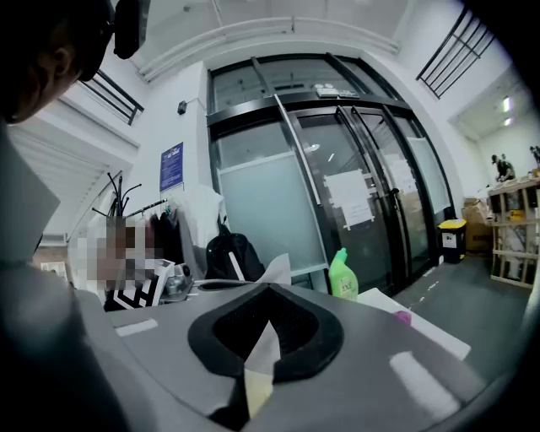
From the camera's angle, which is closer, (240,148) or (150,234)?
(150,234)

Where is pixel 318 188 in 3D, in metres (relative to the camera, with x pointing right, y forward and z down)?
(0.478, 1.179, -0.304)

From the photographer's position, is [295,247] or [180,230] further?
[295,247]

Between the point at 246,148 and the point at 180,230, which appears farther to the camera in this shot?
the point at 246,148

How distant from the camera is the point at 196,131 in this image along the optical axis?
1.032 metres

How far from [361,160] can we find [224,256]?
5.486 feet

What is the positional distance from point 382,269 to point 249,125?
238.3 centimetres

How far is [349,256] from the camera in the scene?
3.721 feet

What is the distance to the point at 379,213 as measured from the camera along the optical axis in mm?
1142

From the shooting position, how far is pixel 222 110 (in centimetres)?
132.3

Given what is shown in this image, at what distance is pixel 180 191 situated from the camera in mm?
964

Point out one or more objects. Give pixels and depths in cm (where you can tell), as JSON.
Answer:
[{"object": "green bottle", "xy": [343, 276], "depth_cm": 31.9}, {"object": "pale towel strip", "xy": [260, 348]}]

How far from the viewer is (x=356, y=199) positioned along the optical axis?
117.1 cm

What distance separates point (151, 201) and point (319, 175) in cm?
169.7

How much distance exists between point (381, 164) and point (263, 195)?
4.652ft

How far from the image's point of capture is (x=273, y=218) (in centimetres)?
126.2

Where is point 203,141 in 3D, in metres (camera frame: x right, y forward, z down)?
(-0.714, 1.177, -0.856)

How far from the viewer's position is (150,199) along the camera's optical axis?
3.254 ft
